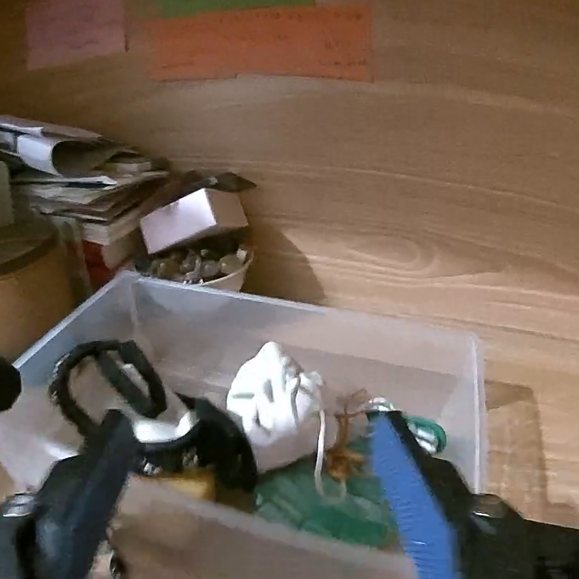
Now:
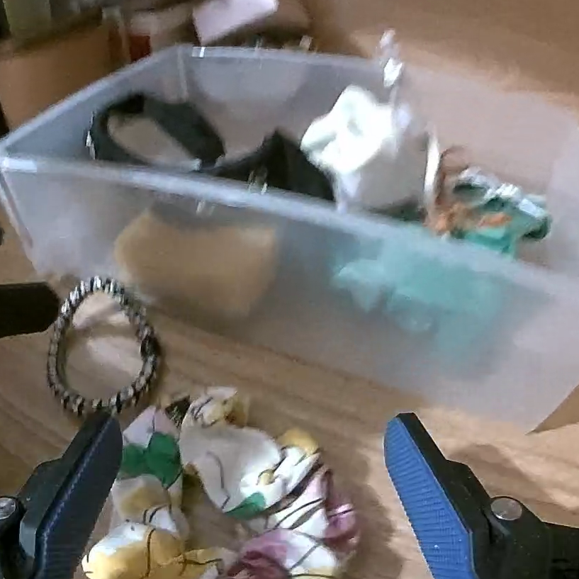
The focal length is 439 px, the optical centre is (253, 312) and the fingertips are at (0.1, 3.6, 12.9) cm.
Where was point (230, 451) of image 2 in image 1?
out of view
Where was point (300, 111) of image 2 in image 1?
[231, 348]
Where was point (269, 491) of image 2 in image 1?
out of view
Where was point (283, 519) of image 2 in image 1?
out of view
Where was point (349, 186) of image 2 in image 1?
[265, 444]
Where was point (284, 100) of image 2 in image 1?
[219, 336]
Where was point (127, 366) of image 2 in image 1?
out of view
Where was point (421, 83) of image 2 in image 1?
[337, 323]
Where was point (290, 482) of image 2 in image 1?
out of view
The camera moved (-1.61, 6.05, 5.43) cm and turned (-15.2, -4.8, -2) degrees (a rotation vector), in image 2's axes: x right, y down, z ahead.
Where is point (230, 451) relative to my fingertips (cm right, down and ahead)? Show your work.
Same point in image 1: out of view, so can't triangulate
Depth ~ 12.5 cm
Right of the camera = (x - centre x) * depth / focal length = (230 - 253) * 12.5 / 439 = -0.7 cm
Down from the camera = (y - centre y) * depth / focal length = (451 - 312) * 12.5 / 439 = 4.0 cm
From the fingertips = (right, down, depth) - fingertips = (-0.7, 4.0, 12.5) - (0.1, 3.6, 12.9) = (-0.8, 0.4, -0.4) cm
Between the fingers? yes
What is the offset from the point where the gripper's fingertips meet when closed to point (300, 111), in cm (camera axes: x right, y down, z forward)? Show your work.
Same point in image 1: (231, 348)
Lens distortion: too large to triangulate
Depth ~ 24.8 cm
Right of the camera ~ 2.9 cm
Down from the camera ~ -12.3 cm
From the fingertips = (right, down, depth) - fingertips = (2.9, -12.3, 24.8) - (0.1, 3.6, 12.9) = (2.8, -15.9, 11.9) cm
Between the fingers? no
